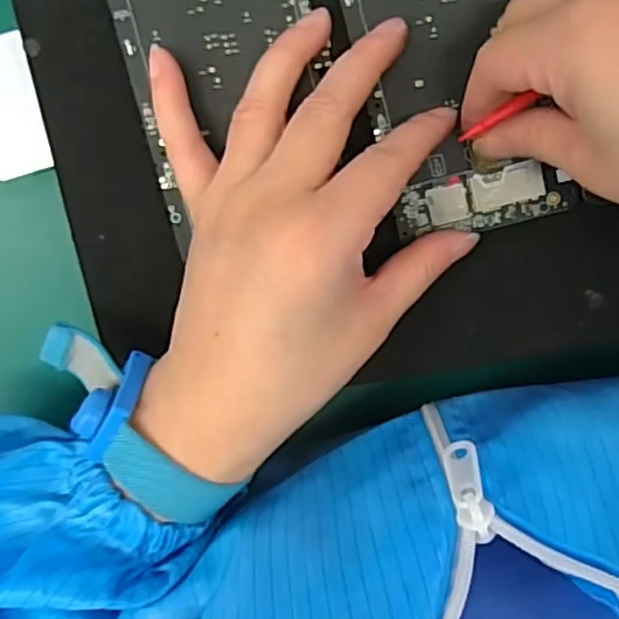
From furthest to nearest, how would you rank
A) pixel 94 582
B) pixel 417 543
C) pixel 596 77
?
pixel 94 582
pixel 417 543
pixel 596 77

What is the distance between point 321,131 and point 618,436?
0.14 meters

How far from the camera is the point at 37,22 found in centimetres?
25.4

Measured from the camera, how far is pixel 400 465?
22.4 centimetres

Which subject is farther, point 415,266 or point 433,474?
point 415,266

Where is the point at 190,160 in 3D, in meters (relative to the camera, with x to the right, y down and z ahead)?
(-0.041, -0.053, 0.240)

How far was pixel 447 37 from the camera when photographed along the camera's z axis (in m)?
0.24

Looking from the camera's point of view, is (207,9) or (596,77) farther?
(207,9)

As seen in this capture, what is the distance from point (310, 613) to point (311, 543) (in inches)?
0.93

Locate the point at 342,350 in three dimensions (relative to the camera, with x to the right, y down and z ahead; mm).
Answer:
(12, 14, 231)

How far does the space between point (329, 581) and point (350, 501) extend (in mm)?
29

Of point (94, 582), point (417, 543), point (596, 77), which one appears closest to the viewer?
point (596, 77)

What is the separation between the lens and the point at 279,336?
0.714ft

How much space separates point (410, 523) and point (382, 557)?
0.01 meters

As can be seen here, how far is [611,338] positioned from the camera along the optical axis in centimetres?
27.4

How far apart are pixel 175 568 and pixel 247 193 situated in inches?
4.97

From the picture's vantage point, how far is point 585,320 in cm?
27.4

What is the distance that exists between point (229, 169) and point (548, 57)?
11.0 centimetres

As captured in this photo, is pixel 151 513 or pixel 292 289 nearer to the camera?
pixel 292 289

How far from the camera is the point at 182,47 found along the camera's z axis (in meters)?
0.25

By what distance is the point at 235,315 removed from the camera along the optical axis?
0.22m

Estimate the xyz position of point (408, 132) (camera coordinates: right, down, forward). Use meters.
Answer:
(0.034, -0.062, 0.229)

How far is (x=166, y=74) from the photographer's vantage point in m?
0.24
